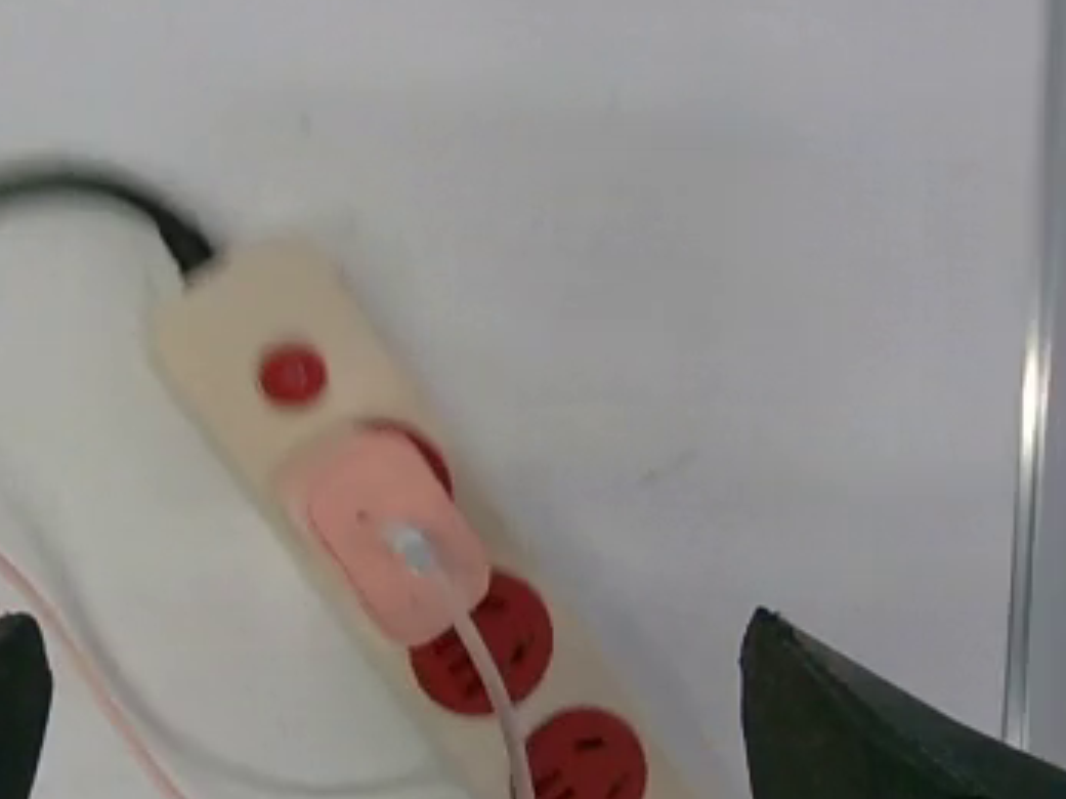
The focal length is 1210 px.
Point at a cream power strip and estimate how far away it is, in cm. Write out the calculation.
Position in the image: (265, 348)
Edges: (406, 709), (560, 597)
Apparent size = sqrt((560 - 406)**2 + (709 - 597)**2) = 190 px
True size ~ 4.8 cm
Distance from the camera = focal length * true size / apparent size = 1210 * 4.8 / 190 = 30.6 cm
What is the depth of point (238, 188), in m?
0.31
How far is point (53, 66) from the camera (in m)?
0.29
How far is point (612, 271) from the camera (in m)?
0.34
